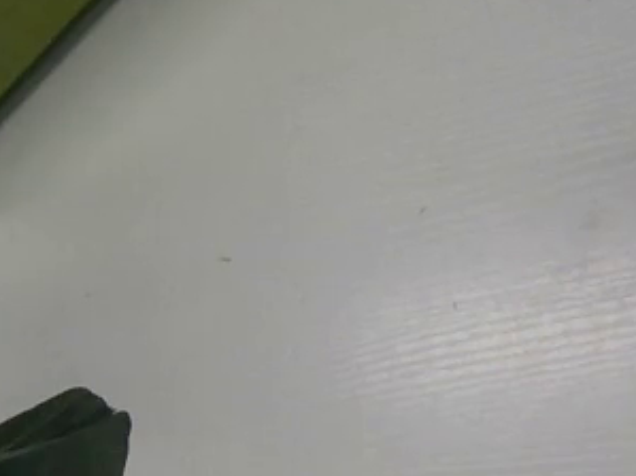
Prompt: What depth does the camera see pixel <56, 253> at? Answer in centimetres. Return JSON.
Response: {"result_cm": 52.6}

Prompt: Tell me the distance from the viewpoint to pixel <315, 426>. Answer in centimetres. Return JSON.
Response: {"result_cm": 42.8}

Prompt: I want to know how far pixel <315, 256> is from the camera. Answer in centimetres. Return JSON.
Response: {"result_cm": 44.3}

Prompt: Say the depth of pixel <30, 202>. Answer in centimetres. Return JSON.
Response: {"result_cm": 54.2}

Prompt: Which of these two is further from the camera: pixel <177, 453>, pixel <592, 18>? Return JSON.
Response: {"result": "pixel <177, 453>"}

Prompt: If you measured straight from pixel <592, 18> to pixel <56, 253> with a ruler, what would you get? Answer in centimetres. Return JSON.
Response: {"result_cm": 31.2}

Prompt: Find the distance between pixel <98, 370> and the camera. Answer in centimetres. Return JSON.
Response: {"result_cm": 49.8}

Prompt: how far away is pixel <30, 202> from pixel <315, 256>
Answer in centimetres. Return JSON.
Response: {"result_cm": 19.2}

